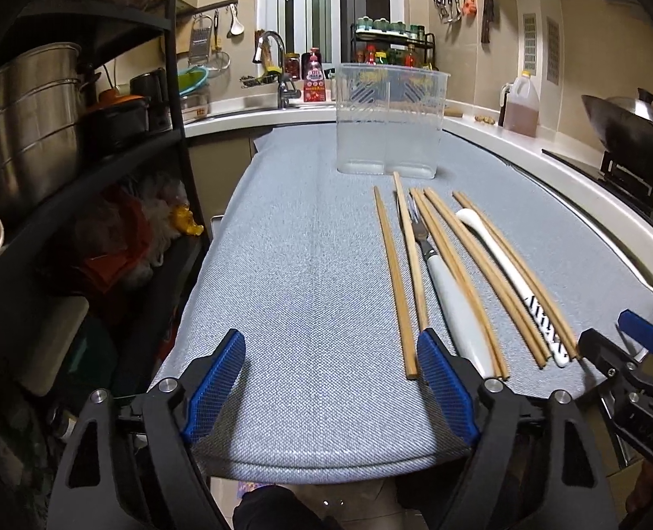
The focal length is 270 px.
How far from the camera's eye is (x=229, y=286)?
0.565ft

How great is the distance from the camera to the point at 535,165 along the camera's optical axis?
348mm

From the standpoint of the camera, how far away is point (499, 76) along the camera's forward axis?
2.197ft

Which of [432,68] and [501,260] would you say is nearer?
[501,260]

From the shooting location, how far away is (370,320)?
5.84 inches

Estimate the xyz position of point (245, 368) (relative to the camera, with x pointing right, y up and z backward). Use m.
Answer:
(-0.041, -0.052, -0.122)

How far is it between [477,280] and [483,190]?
207 millimetres

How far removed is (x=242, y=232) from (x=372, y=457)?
20.2 cm

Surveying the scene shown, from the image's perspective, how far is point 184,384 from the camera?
0.070 meters

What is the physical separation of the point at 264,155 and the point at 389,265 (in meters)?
0.378

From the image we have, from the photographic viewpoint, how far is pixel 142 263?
59.7 centimetres

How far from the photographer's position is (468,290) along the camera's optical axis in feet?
0.523

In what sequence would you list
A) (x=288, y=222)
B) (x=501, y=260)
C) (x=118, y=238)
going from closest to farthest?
1. (x=501, y=260)
2. (x=288, y=222)
3. (x=118, y=238)

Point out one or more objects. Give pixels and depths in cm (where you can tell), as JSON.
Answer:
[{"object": "grey mat", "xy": [297, 261], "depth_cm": 19.3}, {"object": "clear two-compartment holder", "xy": [390, 120]}, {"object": "black-striped handle", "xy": [505, 269], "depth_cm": 17.5}, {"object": "white handle", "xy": [451, 308], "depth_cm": 14.4}, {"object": "stove", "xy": [626, 184]}, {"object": "oil jug", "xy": [522, 105], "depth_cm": 59.4}]

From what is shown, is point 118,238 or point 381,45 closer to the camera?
point 118,238

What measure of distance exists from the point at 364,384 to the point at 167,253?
33.17 inches

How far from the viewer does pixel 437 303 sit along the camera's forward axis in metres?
0.158

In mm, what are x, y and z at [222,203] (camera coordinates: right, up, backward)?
(-362, 211, -857)
